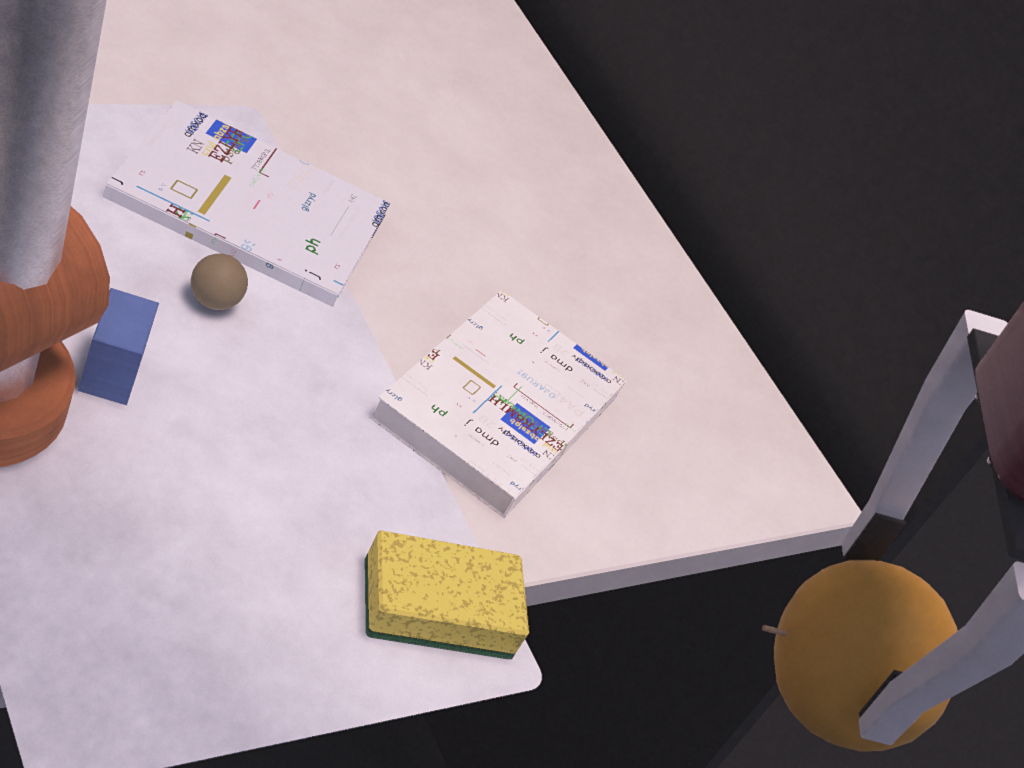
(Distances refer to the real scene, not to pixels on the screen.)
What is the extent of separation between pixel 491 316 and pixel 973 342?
62.3cm

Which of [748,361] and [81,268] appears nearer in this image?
[81,268]

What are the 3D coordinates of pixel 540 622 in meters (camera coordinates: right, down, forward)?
(0.030, 0.251, 1.743)

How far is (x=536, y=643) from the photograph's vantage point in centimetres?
175.3

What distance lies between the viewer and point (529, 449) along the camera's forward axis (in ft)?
3.81

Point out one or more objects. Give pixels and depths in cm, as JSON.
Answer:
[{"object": "sponge", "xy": [445, 595], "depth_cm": 103.4}]

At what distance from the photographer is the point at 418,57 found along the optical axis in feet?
4.89

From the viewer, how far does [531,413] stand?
1189 mm

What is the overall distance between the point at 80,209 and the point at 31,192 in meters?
0.31

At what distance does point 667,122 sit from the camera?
1.49m

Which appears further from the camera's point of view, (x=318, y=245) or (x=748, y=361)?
(x=748, y=361)

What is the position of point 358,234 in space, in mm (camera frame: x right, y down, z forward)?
(-117, -114, 1269)

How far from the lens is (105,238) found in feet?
3.89

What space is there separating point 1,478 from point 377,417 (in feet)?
0.87

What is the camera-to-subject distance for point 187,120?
128.8cm

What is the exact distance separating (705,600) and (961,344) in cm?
86.5

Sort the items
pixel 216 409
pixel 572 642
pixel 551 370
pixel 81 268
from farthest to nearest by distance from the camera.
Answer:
pixel 572 642
pixel 551 370
pixel 216 409
pixel 81 268

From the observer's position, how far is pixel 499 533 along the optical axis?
113.0 cm
